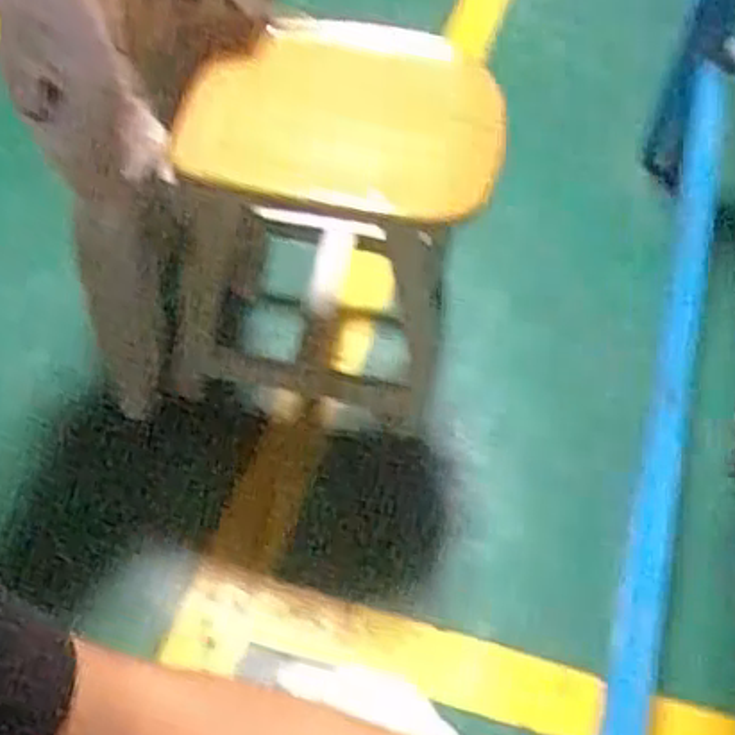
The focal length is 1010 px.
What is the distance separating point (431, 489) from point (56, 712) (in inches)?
40.15

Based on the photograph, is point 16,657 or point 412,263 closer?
point 16,657

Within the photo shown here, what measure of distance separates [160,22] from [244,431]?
541 mm

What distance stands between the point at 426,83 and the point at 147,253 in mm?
400

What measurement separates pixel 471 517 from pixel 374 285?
379 millimetres

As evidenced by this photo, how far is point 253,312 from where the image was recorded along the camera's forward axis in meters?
1.361

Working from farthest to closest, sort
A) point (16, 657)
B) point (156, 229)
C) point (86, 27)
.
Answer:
point (156, 229) → point (86, 27) → point (16, 657)

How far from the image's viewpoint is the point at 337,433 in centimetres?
134.2

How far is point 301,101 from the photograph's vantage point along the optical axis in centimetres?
124.4

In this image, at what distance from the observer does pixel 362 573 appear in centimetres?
143.5

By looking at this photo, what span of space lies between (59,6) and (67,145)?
0.158 meters

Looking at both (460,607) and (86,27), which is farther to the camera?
(460,607)

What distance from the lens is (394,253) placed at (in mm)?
1504

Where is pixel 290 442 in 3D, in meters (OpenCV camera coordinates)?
(-0.105, 0.102, 1.375)

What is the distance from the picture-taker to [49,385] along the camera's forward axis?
1417 mm

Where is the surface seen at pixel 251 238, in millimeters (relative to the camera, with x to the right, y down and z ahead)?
(-140, -155, 1208)

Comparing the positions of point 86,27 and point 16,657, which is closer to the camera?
point 16,657

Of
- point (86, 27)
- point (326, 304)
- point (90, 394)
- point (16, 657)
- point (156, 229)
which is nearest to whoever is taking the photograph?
point (16, 657)

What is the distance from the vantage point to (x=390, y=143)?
1.122 metres

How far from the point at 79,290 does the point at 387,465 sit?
0.474 metres

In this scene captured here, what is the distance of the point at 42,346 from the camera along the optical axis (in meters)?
1.402

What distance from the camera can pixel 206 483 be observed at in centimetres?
143.2

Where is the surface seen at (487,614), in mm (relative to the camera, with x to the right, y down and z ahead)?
(167, 344, 1410)
